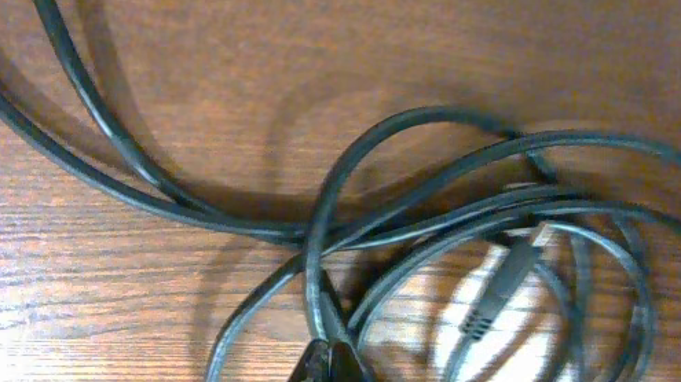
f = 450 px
Pixel (4, 151) has a depth from the camera of 141 millimeters.
The distance separating pixel (523, 187) and pixel (581, 274) is roughly 51 millimeters.
The camera is separated from pixel (244, 357) by 167 millimeters.
The distance from the camera to pixel (110, 184) is 144 millimeters.
The estimated depth of pixel (603, 272) from the camera is 189 millimeters.
In this image, the depth of pixel (523, 187) is roughly 170 millimeters.
